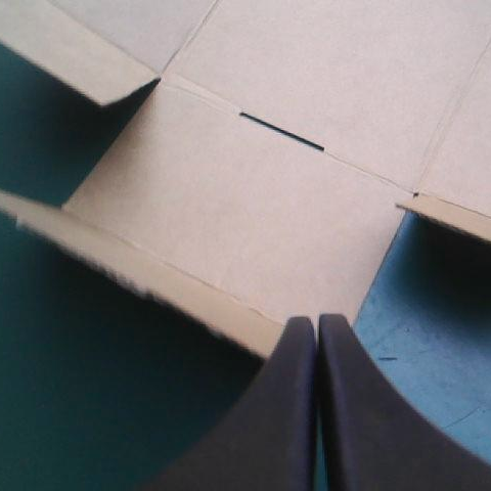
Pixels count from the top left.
The separation between the fingertips and the box located at <295, 226> measures 0.169 metres.
